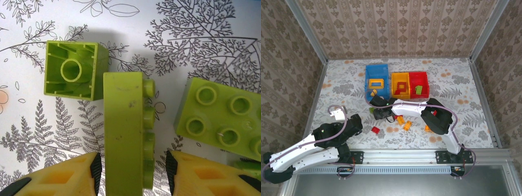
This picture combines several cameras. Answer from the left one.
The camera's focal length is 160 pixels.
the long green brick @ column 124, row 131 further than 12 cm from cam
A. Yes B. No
B

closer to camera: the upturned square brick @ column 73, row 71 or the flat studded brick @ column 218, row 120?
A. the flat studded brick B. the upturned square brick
A

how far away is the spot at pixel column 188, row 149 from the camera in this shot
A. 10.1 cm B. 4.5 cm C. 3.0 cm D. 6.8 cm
A

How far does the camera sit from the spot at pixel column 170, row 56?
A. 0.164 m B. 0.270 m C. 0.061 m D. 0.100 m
D

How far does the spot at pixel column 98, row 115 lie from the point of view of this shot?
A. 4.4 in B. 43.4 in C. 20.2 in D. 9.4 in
A

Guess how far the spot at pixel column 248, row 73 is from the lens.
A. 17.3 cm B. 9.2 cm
B

